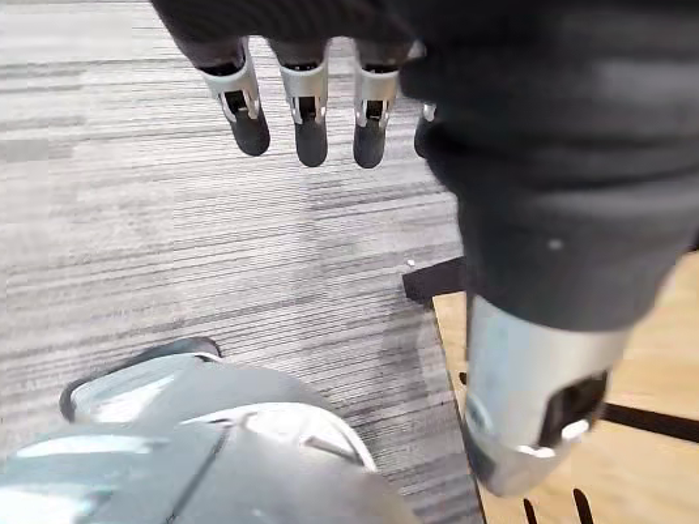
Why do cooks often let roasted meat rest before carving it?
Resting helps the meat hold on to its juices when it is cut.
How far is the floor at (81, 191) from where the picture was taken, in meters? Answer in JSON.
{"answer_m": 0.572}
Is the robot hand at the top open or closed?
It looks open.
What's the z-distance of the point at (131, 258) from the camera, in meters? Answer in JSON.
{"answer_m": 0.567}
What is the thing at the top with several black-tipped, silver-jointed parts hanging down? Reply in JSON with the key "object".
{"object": "robot hand"}
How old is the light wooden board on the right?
Can't tell from the photo.
How far into the scene is the point at (567, 275), counting from the camera, in meters? Answer in JSON.
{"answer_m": 0.062}
